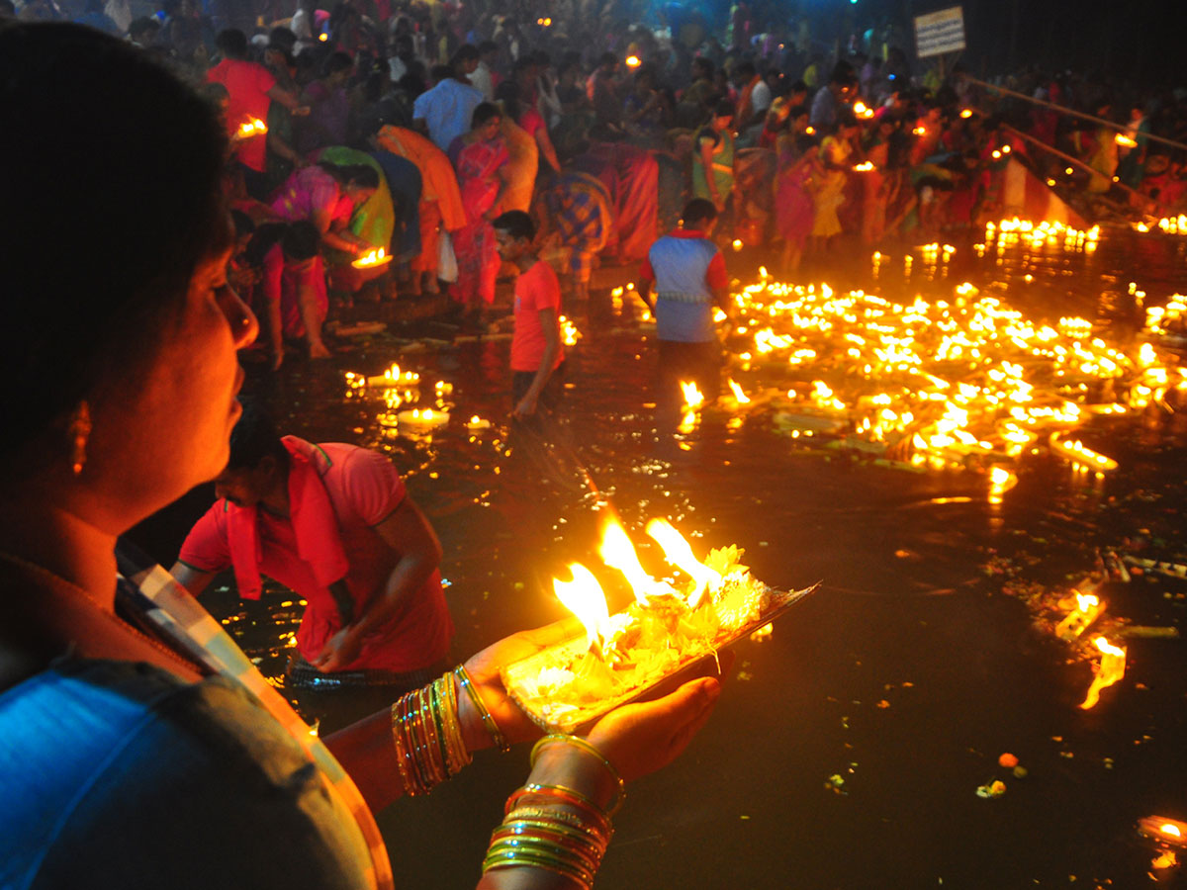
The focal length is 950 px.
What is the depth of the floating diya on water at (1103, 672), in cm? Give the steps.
Endpoints: (1101, 636), (1087, 710)
Real size ≈ 33.5 cm
Size in pixels = √((1101 - 1087)² + (710 - 636)²) = 75 px
Distance = focal length · real size / size in pixels = 950 · 33.5 / 75 = 424.3 cm
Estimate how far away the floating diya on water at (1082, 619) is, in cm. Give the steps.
Endpoints: (1093, 594), (1064, 639)
Real size ≈ 26.4 cm
Size in pixels = √((1093 - 1064)² + (639 - 594)²) = 54 px
Distance = focal length · real size / size in pixels = 950 · 26.4 / 54 = 464.4 cm
